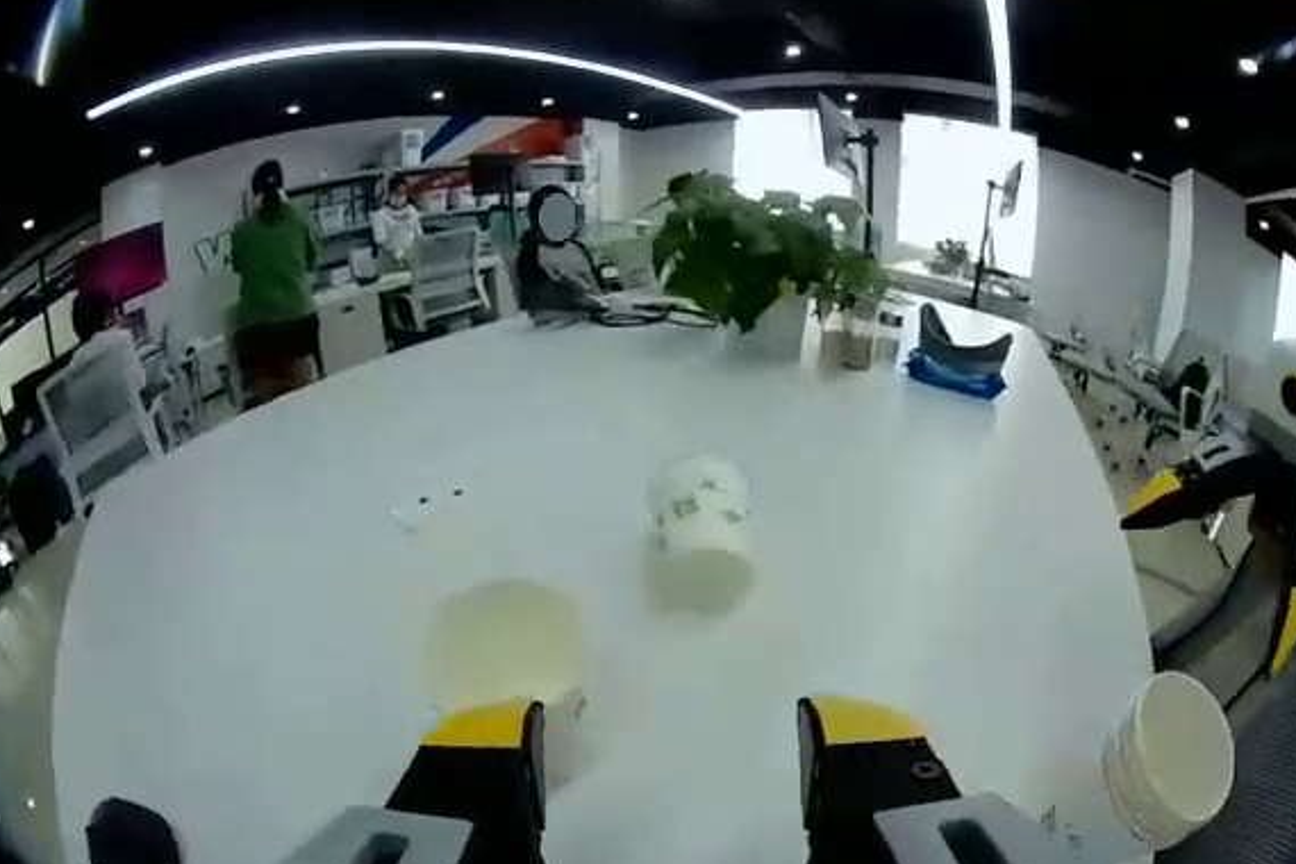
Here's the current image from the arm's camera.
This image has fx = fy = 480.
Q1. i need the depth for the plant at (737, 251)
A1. 24.9 inches

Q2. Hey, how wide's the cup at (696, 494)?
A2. 2.2 inches

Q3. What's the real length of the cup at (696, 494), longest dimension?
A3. 3.8 inches

